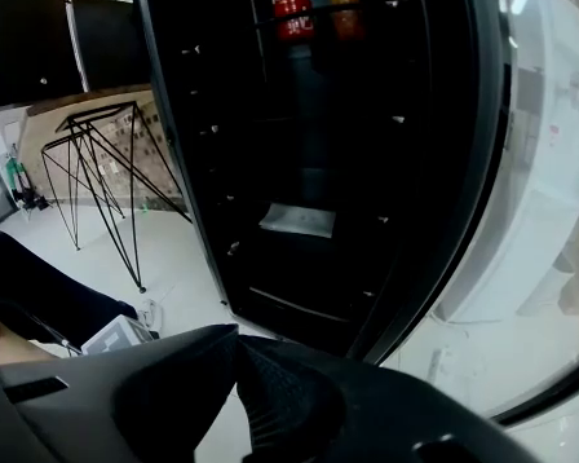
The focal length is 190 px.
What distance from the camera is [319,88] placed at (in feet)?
1.332

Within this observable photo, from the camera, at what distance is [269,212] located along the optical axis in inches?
22.17

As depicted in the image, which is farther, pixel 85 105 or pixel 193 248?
pixel 193 248

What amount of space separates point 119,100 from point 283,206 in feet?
2.251

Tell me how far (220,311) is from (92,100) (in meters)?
0.771

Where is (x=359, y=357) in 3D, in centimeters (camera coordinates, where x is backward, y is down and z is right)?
(-35.7, 25.0, 15.2)

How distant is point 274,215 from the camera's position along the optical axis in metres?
0.552

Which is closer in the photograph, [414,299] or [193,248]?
[414,299]

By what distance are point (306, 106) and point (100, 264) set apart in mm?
1257

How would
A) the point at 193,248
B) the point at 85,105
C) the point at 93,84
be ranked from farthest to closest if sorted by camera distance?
the point at 193,248
the point at 93,84
the point at 85,105

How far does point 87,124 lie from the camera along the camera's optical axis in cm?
46.3

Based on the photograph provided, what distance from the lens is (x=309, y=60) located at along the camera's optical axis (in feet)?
1.219

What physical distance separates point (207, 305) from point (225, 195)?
422mm

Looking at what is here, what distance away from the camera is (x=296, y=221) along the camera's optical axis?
20.59 inches

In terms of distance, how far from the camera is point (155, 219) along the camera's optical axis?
1112 millimetres

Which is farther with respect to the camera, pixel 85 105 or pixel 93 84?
pixel 93 84

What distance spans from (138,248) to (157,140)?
2.150 ft

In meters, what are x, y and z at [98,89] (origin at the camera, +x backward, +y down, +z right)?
(-0.316, -0.423, -0.513)

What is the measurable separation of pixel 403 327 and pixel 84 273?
1.390m

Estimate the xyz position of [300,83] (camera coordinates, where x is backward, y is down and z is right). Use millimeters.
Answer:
(-410, -350, 41)

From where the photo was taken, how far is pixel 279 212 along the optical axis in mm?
560

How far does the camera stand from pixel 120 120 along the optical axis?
2.880 ft

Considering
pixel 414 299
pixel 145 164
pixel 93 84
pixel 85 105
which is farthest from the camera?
pixel 145 164
